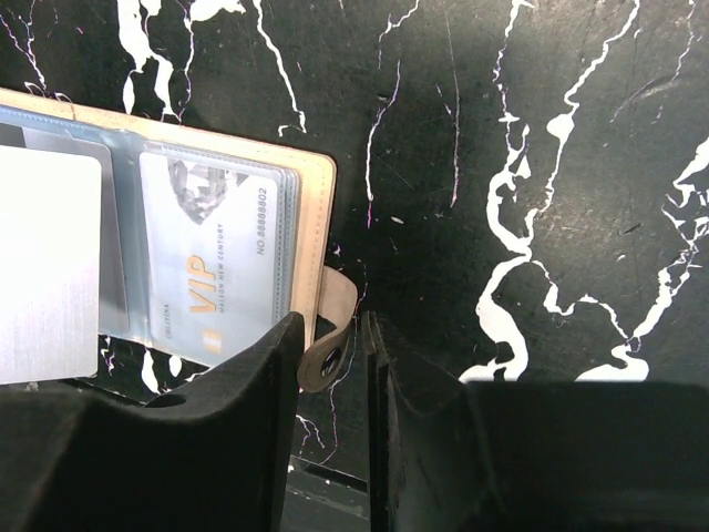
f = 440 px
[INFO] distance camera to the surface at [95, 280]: 15 cm
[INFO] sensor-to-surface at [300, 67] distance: 14 cm
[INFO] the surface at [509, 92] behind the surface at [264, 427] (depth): 5 cm
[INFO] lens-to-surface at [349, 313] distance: 16 cm
